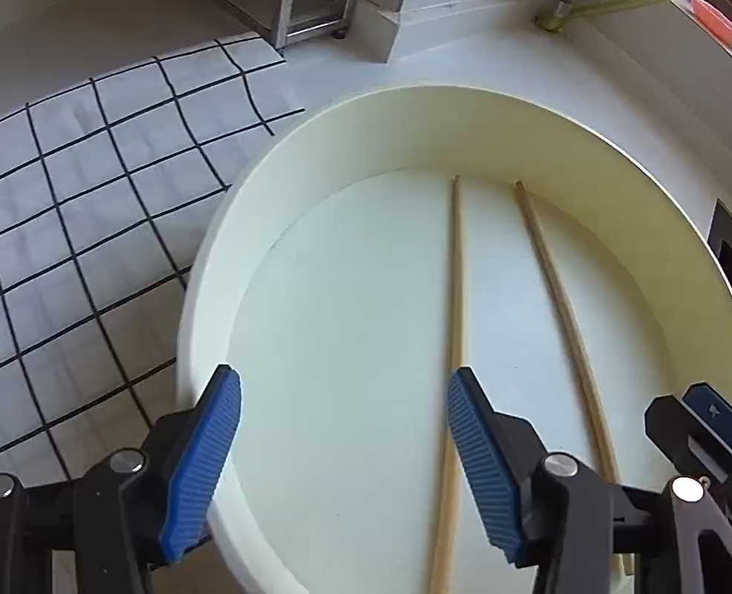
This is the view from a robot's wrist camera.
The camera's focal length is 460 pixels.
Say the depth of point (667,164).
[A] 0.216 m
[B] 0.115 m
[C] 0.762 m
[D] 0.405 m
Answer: D
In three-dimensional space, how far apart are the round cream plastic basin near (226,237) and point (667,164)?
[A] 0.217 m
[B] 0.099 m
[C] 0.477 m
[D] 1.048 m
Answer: C
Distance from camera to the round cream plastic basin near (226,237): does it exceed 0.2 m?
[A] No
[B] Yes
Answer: A
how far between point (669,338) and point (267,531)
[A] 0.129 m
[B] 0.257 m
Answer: B
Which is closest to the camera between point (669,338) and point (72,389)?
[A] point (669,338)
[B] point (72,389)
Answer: B
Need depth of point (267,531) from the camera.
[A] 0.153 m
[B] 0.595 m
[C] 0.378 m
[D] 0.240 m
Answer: A
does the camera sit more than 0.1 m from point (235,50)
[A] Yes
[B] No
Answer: A
